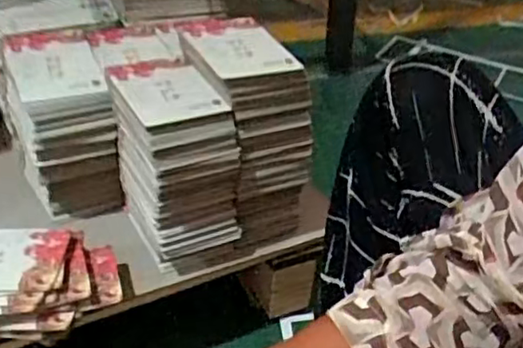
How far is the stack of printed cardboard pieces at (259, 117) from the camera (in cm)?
72.1
